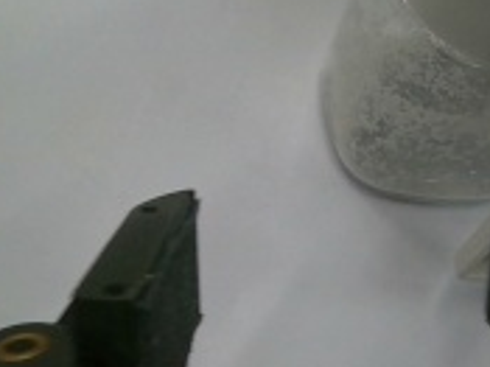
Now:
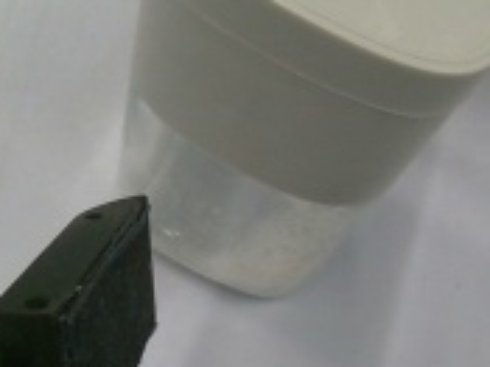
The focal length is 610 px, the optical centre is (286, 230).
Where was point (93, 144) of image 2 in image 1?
[303, 1]
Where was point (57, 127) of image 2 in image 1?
out of view
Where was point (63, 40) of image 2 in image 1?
out of view
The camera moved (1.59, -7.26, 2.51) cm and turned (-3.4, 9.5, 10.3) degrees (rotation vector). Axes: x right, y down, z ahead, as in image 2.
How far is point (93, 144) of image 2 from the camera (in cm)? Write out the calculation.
In image 1: (303, 1)
Lens distortion: small
Corrected for the turn = (303, 1) rotated by (3.4, -9.5, -10.3) degrees = (154, -35)
Parallax in y = -35 - 144 = -179 px
Pixels from centre = -35 - 230 = -265 px
Depth = (focal length · move down - pixels from centre · move ahead) / parallax = (610 · (-7.26) - (-265) · 2.51) / (-179) = (-4428.6 - (-665.15)) / (-179) = -3763.45 / (-179) = 21.0 cm
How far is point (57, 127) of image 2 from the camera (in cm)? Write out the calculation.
In image 1: out of view, so can't triangulate
Depth by eye ≈ 20.8 cm
